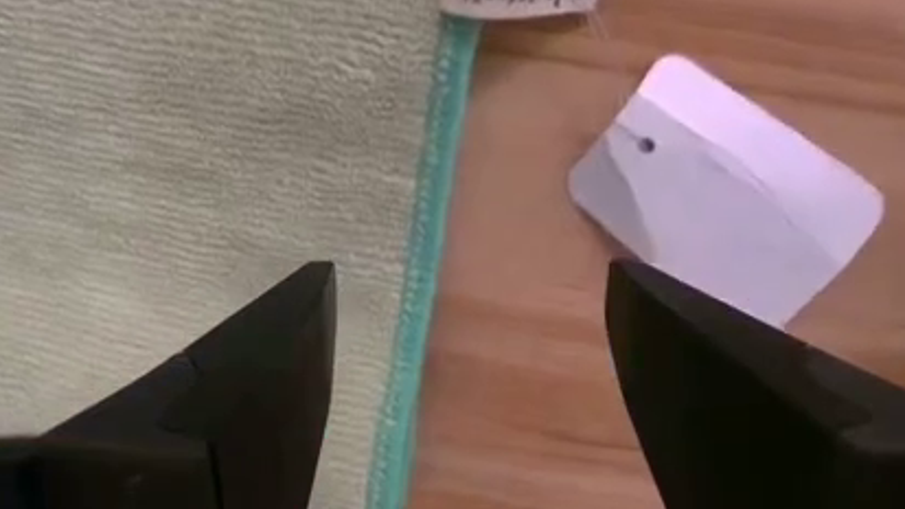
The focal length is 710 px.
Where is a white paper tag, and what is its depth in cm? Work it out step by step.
Position in the image: (728, 211)
Opposite edges: (611, 122), (836, 275)
Size in pixels = sqrt((836 - 611)^2 + (275 - 122)^2) = 272 px
Physical size ≈ 5.2 cm
Depth = focal length * physical size / size in pixels = 710 * 5.2 / 272 = 13.6 cm
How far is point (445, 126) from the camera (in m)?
0.14
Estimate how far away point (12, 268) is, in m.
0.16
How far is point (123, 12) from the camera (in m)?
0.14
